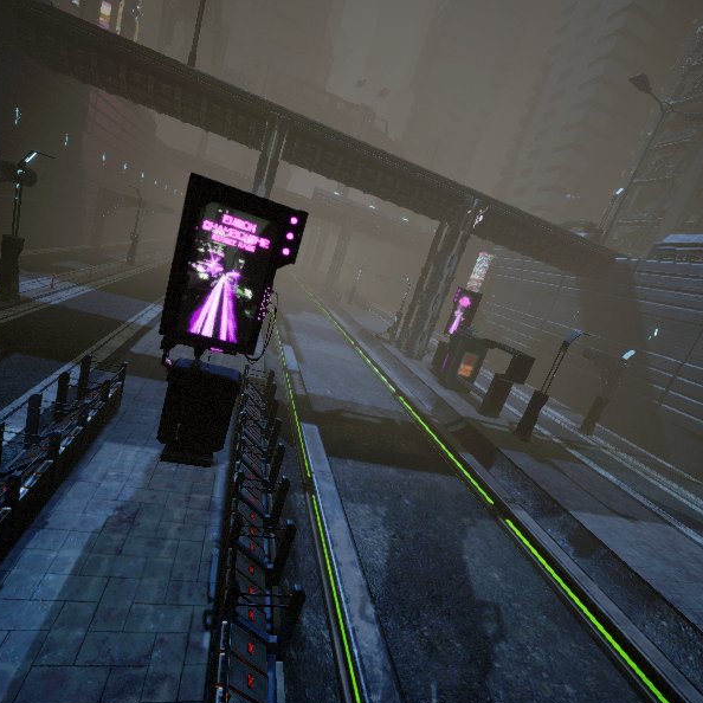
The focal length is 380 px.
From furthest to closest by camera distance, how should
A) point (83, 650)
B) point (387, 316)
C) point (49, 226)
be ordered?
point (387, 316), point (49, 226), point (83, 650)

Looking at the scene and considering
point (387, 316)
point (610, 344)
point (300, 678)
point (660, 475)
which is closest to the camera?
point (300, 678)

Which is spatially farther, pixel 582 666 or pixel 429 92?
pixel 429 92

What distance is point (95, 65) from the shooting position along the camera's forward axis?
1909cm

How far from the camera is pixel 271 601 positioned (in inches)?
228

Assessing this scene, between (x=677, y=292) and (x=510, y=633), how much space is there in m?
26.3

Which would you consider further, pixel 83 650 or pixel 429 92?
pixel 429 92

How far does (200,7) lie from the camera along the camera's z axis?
2206 centimetres

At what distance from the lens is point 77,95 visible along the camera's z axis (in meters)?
25.1

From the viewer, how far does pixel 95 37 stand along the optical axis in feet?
61.6

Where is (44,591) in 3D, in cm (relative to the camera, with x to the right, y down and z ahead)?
(-421, 328, 503)

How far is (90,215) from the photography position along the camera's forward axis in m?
30.9

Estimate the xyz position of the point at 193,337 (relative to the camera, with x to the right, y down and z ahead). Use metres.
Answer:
(-3.31, -0.28, 7.85)

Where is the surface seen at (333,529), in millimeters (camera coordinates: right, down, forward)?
(-433, 4092, 8611)

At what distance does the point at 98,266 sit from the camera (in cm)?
2515

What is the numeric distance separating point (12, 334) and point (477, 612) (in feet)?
51.1

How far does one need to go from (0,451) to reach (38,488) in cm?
98

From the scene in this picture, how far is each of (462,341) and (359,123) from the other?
56.3 metres

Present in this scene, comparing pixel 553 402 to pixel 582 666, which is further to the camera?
pixel 553 402

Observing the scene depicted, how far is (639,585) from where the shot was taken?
33.4ft

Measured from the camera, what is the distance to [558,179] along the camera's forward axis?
58341 mm

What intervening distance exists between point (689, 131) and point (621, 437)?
3435 centimetres

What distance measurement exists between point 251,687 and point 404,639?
416 cm
